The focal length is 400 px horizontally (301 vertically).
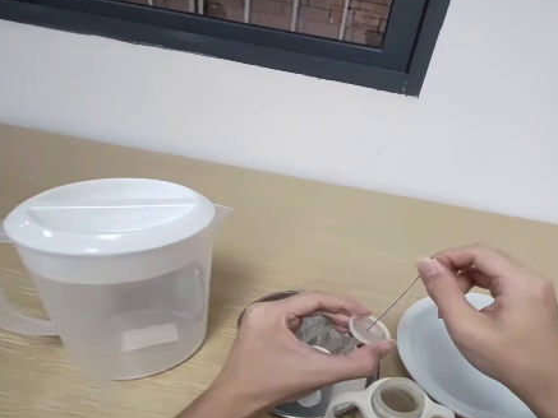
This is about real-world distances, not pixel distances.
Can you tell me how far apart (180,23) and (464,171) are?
750mm

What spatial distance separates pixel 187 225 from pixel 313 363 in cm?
16.6

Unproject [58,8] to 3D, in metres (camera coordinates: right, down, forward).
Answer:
(-0.409, -0.520, 0.912)

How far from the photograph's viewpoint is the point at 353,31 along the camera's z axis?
5.245 feet

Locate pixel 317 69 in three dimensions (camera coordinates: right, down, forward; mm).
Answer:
(77, -358, 773)

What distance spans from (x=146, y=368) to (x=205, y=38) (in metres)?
0.753

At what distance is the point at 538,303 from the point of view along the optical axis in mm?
196

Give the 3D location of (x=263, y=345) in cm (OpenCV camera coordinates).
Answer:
(-0.7, 12.2, 28.2)

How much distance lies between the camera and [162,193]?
0.368 meters

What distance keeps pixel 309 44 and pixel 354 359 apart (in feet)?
2.433

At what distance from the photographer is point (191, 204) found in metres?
0.352

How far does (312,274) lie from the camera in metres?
0.594

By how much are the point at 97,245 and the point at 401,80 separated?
64.4 cm

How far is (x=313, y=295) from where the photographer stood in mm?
300

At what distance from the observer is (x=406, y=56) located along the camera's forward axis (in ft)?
2.370

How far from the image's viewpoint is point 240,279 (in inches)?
23.05

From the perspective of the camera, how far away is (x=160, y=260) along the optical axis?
0.342 m
